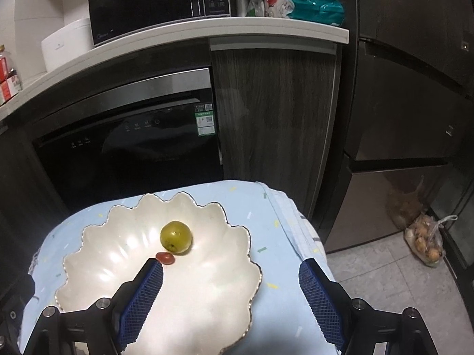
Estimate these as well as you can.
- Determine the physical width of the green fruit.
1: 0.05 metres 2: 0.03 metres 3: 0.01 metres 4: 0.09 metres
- 1
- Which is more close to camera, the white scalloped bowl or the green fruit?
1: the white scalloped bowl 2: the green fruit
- 1
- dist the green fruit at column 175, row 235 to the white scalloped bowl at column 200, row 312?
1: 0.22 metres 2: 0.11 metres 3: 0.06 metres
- 2
